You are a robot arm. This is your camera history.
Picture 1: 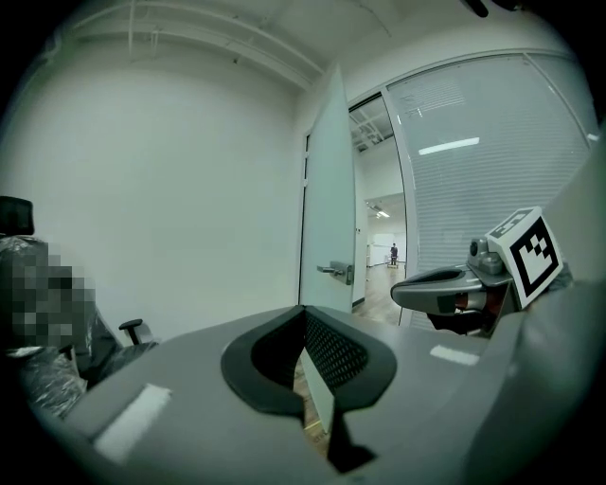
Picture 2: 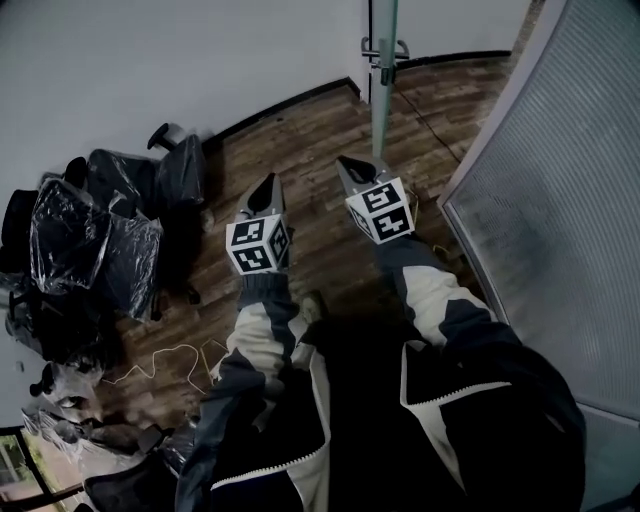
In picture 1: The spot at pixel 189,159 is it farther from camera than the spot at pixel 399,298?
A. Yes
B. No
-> A.
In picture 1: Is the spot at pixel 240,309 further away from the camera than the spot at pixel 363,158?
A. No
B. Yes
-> A.
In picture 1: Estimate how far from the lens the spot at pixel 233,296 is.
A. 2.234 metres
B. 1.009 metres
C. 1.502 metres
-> B.
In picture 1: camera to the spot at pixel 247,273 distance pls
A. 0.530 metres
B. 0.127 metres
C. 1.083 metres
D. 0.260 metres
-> C.
